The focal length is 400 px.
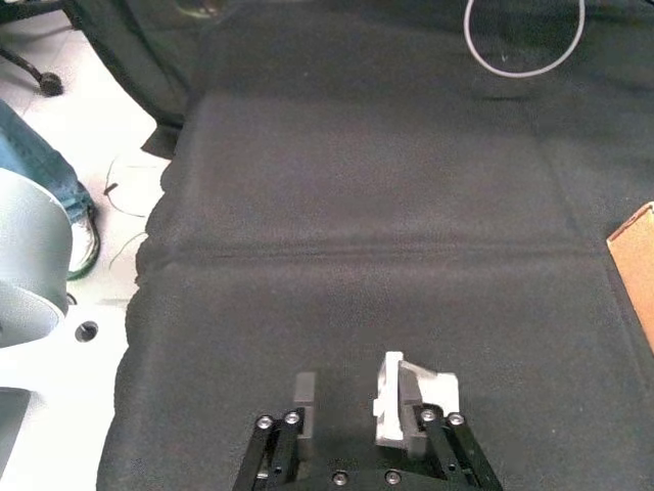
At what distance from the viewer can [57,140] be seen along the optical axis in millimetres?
1228

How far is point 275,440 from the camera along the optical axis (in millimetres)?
133

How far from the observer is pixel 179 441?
191mm

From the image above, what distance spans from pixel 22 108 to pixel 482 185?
1552 millimetres

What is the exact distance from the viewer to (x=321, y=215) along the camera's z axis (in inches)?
9.99

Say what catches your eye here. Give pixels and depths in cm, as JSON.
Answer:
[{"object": "bracket", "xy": [411, 393], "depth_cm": 14.6}]

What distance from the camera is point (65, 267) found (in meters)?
0.270

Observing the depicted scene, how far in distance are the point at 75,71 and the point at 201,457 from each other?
5.257ft

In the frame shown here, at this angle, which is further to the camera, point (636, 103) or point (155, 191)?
point (155, 191)

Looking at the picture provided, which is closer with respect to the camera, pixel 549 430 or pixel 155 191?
pixel 549 430

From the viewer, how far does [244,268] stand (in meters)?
0.235

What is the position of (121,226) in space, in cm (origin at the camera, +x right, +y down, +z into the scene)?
(-55.3, -5.4, 108.0)

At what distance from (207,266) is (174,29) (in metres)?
0.996

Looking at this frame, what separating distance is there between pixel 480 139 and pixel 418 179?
6.1 cm

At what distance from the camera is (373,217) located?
253 millimetres

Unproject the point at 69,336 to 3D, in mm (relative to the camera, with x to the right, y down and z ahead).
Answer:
(-431, 151, 672)

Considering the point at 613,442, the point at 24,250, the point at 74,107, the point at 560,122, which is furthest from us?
the point at 74,107

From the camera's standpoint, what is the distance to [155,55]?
104.9 cm
